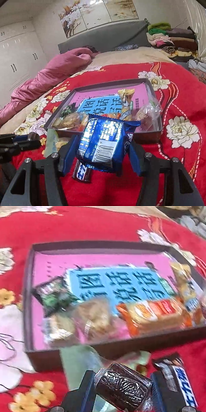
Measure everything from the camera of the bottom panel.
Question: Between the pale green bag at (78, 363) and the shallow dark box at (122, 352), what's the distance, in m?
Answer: 0.058 meters

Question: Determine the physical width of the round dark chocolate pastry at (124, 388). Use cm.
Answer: 3.6 centimeters

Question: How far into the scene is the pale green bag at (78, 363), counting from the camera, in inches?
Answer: 6.6 inches

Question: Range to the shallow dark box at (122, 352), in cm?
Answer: 20.8 centimeters

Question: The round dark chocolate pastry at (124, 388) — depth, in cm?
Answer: 10.6 centimeters

